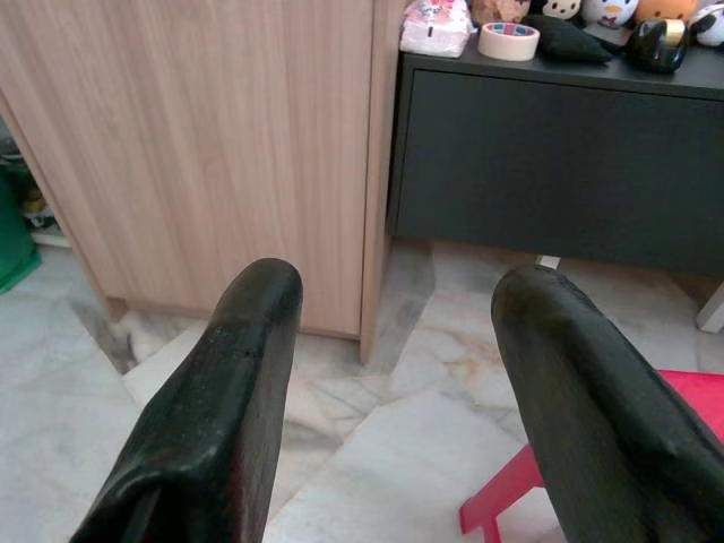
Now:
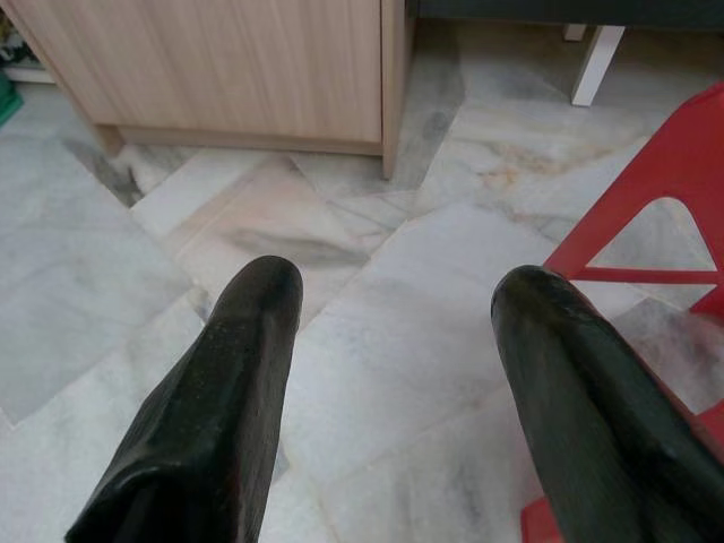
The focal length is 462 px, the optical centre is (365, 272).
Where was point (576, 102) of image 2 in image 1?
hidden
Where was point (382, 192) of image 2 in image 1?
[358, 376]
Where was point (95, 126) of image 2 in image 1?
[105, 297]
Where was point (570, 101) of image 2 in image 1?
hidden
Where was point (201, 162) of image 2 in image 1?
[196, 334]
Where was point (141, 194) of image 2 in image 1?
[136, 361]
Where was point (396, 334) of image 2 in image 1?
[363, 526]
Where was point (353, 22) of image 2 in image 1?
[342, 251]
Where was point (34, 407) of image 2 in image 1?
out of view
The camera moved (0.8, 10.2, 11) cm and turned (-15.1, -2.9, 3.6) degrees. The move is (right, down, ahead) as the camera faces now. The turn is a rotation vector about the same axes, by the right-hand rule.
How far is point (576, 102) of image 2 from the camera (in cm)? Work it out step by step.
In image 1: hidden, so can't triangulate
Depth: about 92.0 cm
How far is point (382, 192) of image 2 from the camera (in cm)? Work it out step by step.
In image 1: (358, 376)
Lens distortion: small
Corrected for the turn = (358, 376) rotated by (15.1, 2.9, -3.6) degrees = (384, 252)
Disparity in y = 252 - 192 = 60 px
Pixels from centre = 252 - 272 = -20 px
Depth = (focal length * move down - pixels from centre * move ahead) / disparity = (462 * 10.2 - (-20) * 11) / 60 = (4712.4 - (-220)) / 60 = 4932.4 / 60 = 82.2 cm
